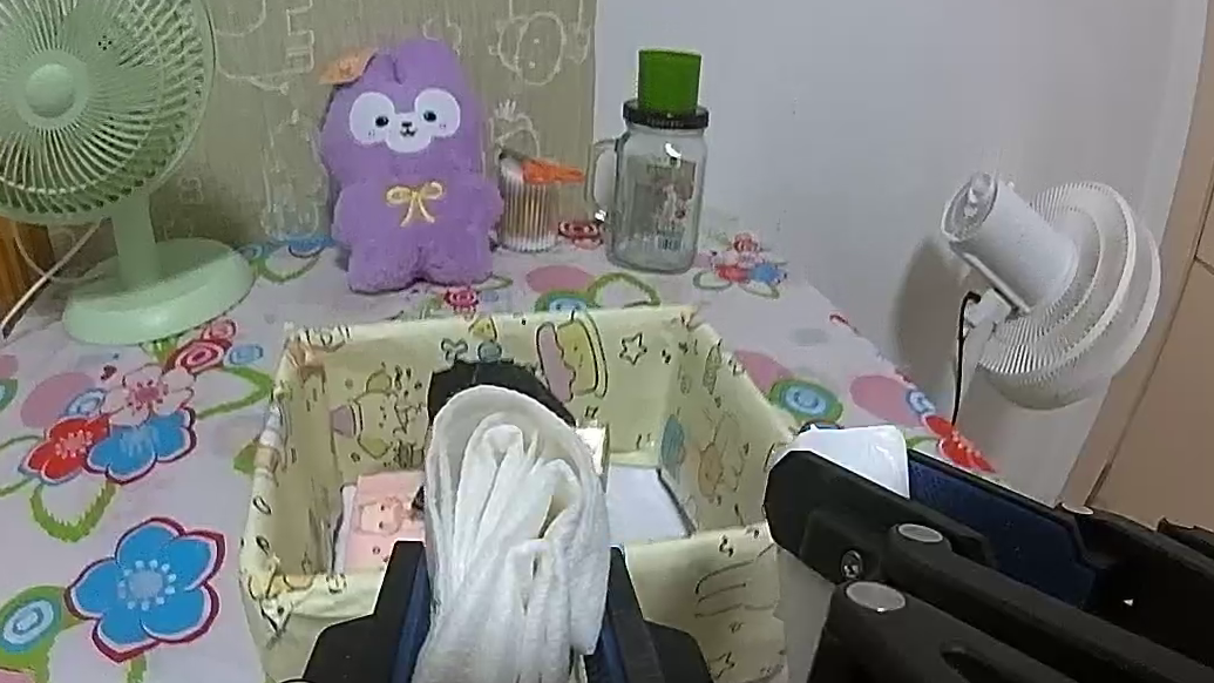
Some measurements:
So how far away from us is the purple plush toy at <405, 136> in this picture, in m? 0.549
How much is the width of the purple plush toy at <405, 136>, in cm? 12.5
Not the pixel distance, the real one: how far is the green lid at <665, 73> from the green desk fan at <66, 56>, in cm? 43.4
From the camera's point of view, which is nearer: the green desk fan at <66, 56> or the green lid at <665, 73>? green desk fan
